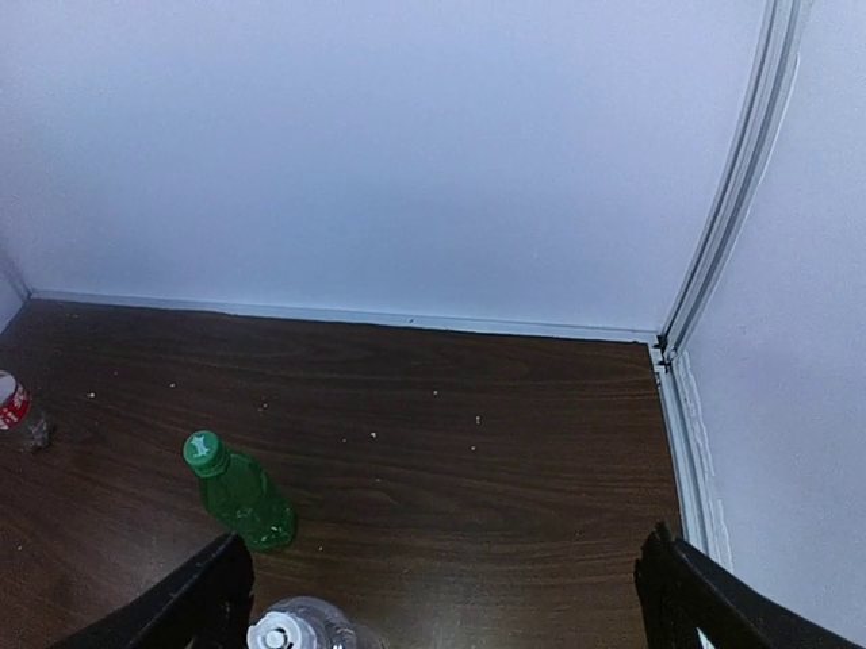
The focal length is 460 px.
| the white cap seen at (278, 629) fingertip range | 6.4 inches. |
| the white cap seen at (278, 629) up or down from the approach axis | Down. |
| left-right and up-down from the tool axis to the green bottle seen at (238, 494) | Left by 6.0 inches, down by 6.1 inches. |
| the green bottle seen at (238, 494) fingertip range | 10.8 inches. |
